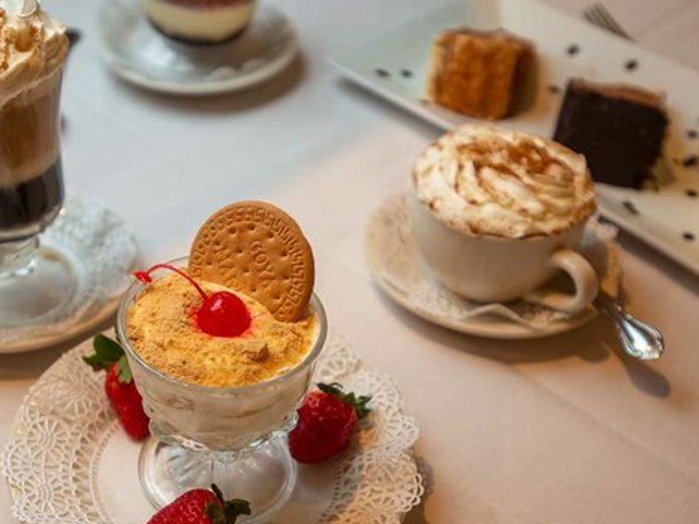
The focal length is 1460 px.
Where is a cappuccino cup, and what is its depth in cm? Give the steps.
Location: (505, 216)
Edge pixels: (425, 150), (594, 295)
Size in the image = √((594 − 425)² + (295 − 150)²) = 223 px
Physical size ≈ 12.6 cm
Depth = focal length × physical size / size in the image = 1460 × 12.6 / 223 = 82.5 cm
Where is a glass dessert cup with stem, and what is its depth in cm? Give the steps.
Location: (220, 427)
Edge pixels: (136, 385), (295, 463)
Size in the image = √((295 − 136)² + (463 − 385)²) = 177 px
Physical size ≈ 8.6 cm
Depth = focal length × physical size / size in the image = 1460 × 8.6 / 177 = 70.9 cm
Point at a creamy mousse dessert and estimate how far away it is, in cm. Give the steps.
Location: (210, 352)
Edge pixels: (126, 321), (307, 354)
Size in the image = √((307 − 126)² + (354 − 321)²) = 184 px
Physical size ≈ 8.7 cm
Depth = focal length × physical size / size in the image = 1460 × 8.7 / 184 = 69.0 cm
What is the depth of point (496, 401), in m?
0.812
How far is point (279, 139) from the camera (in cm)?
100.5
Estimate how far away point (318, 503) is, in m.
0.729
